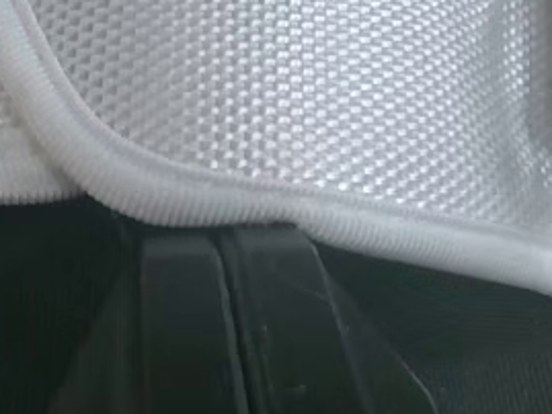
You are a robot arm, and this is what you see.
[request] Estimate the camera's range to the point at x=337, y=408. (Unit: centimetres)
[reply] Approximately 6.2 cm
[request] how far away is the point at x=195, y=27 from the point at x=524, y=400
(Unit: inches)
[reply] Approximately 2.4 in
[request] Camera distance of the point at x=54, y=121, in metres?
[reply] Approximately 0.086 m
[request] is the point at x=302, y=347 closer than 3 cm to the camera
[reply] Nope
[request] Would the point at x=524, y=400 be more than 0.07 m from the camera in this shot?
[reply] Yep
